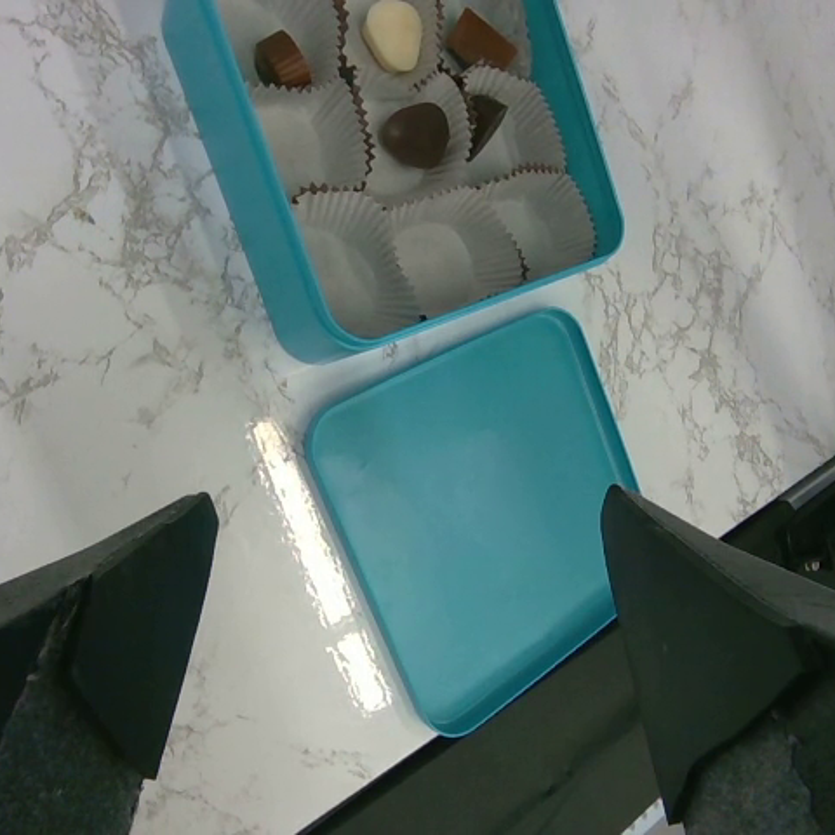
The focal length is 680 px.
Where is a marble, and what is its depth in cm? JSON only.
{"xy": [66, 364], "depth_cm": 28.2}
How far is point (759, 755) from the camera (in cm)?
8.1
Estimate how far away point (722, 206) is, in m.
0.490
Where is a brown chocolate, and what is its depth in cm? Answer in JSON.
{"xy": [280, 61], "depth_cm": 30.5}
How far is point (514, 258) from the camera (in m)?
0.359
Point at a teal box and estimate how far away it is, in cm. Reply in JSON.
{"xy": [307, 329], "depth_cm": 29.3}
